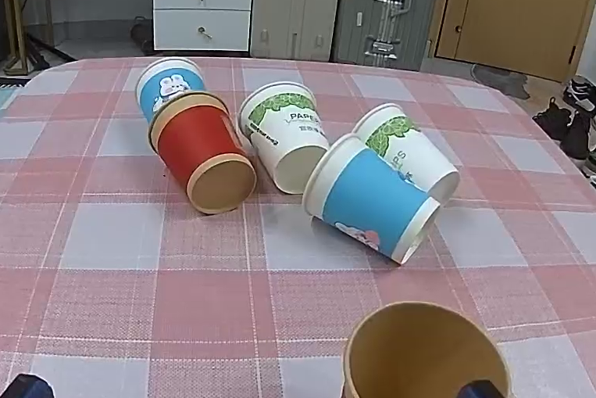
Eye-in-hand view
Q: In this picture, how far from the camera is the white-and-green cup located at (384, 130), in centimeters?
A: 39.0 cm
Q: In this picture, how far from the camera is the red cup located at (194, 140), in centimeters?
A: 37.0 cm
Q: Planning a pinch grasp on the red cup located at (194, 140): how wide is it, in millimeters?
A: 58 mm
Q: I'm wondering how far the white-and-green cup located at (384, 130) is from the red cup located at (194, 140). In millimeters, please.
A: 160 mm
